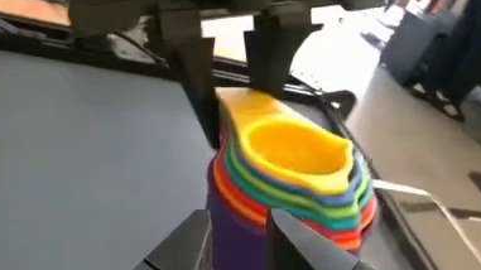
Tell me the gap between the fingertips and the measuring cups seen at (293, 183). Use inches.
approximately 2.8 inches
